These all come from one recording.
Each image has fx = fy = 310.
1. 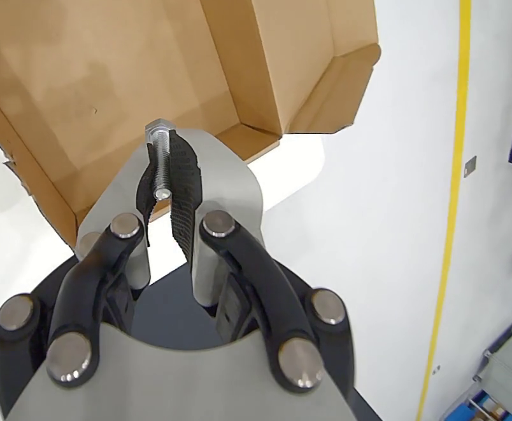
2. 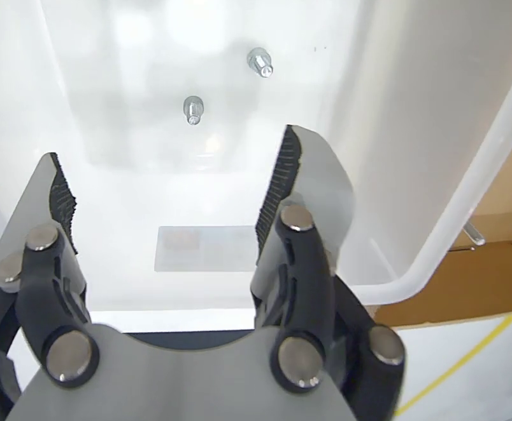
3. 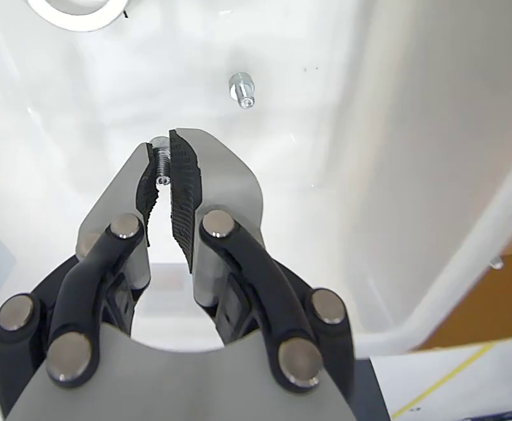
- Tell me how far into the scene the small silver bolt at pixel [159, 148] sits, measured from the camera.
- 12 cm
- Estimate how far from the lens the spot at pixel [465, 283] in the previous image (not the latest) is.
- 30 cm
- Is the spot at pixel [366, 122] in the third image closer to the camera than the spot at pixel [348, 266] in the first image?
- Yes
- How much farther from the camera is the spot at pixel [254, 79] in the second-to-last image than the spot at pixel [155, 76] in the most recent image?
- 3 cm
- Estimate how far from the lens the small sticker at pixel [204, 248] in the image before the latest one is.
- 17 cm
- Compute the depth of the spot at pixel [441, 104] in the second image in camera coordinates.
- 13 cm
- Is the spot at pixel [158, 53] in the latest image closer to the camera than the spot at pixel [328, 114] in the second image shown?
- Yes
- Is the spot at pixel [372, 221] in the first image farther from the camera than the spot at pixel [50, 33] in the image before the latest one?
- Yes
